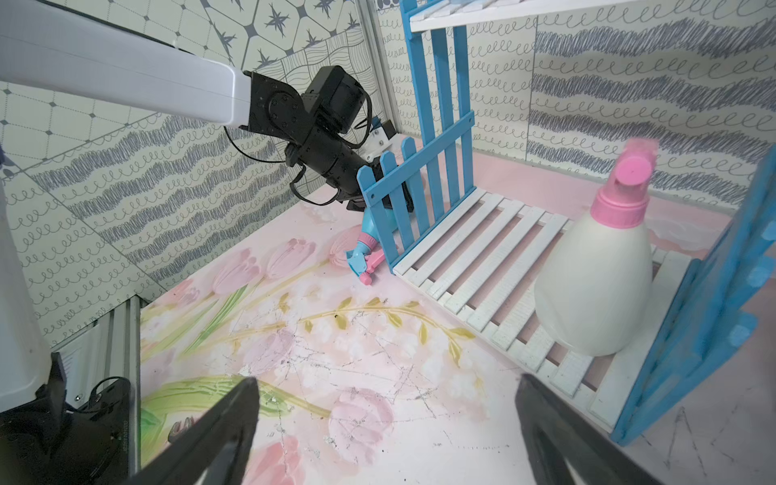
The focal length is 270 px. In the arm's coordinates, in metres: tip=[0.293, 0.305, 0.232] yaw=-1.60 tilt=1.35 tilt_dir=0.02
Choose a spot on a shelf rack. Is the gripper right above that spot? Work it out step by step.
Shelf rack: pixel (696, 327)
Spot straight below the gripper: below the image
Offset right in the image ≈ 0.160 m
Offset up in the image ≈ 0.046 m
Image right, in the arm's axes = (cos(yaw), sin(yaw)) = (cos(-1.60), sin(-1.60)) = (-0.029, -1.000)
Image up, in the arm's axes = (-sin(yaw), cos(yaw)) = (1.000, -0.029)
Move = offset right × image right + offset up × image up = 0.160 × (-0.029, -1.000) + 0.046 × (1.000, -0.029) = (0.041, -0.161) m
Goal = tip + move = (0.293, 0.305) + (0.041, -0.161) = (0.334, 0.144) m
Distance to move = √(0.041² + (-0.161)²) = 0.166 m
Lined up (within 0.02 m)? 0.166 ≥ 0.02, so no
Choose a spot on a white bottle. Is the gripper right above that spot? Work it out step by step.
White bottle: pixel (594, 280)
Spot straight below the gripper: below the image
Offset right in the image ≈ 0.144 m
Offset up in the image ≈ 0.102 m
Image right, in the arm's axes = (cos(yaw), sin(yaw)) = (cos(-1.60), sin(-1.60)) = (-0.029, -1.000)
Image up, in the arm's axes = (-sin(yaw), cos(yaw)) = (1.000, -0.029)
Move = offset right × image right + offset up × image up = 0.144 × (-0.029, -1.000) + 0.102 × (1.000, -0.029) = (0.098, -0.147) m
Goal = tip + move = (0.293, 0.305) + (0.098, -0.147) = (0.391, 0.158) m
Distance to move = √(0.098² + (-0.147)²) = 0.177 m
Lined up (within 0.02 m)? 0.177 ≥ 0.02, so no
